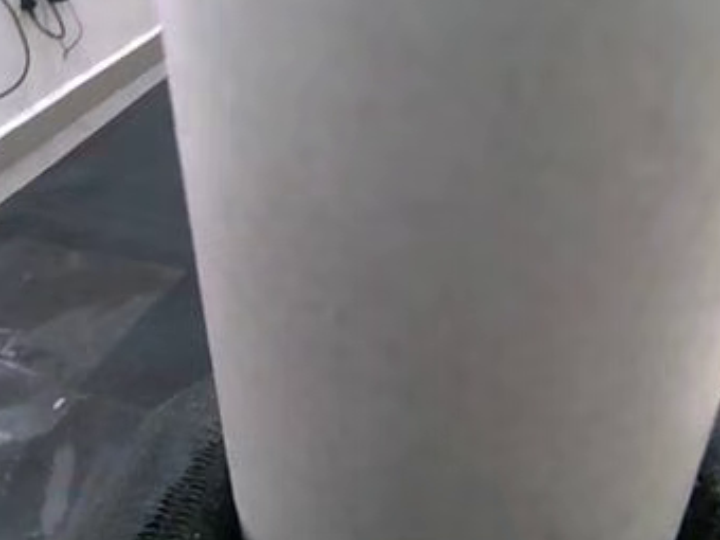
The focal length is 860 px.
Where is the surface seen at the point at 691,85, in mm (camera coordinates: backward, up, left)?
(-48, 10, -19)

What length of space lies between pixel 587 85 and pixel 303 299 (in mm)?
21

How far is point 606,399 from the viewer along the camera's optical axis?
5.2 cm

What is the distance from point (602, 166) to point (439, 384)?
16 millimetres

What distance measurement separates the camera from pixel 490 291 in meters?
0.052

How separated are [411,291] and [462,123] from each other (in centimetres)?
1.0

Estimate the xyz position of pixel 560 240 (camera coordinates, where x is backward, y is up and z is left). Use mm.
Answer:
(-51, 2, -12)

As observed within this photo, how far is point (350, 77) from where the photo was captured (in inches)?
1.95

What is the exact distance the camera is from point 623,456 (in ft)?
0.177

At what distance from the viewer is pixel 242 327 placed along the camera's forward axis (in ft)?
0.184

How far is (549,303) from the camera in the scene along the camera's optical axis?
5.2 cm

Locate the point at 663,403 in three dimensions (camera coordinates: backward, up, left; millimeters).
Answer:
(-54, -8, -19)

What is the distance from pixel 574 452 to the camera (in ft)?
0.174

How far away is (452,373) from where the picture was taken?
0.171ft

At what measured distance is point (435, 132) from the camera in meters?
0.050
